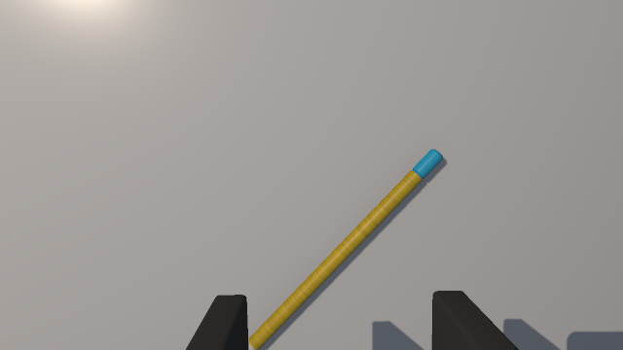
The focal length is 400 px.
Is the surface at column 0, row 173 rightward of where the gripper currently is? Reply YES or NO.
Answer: NO
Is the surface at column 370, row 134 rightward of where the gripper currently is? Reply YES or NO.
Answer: YES
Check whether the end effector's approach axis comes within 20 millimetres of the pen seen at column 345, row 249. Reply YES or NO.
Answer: YES
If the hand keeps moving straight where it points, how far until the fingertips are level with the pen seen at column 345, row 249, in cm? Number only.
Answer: 8.0
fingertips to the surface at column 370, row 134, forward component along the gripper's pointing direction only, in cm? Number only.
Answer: 8.7
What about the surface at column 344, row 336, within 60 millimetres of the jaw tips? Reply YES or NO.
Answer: NO
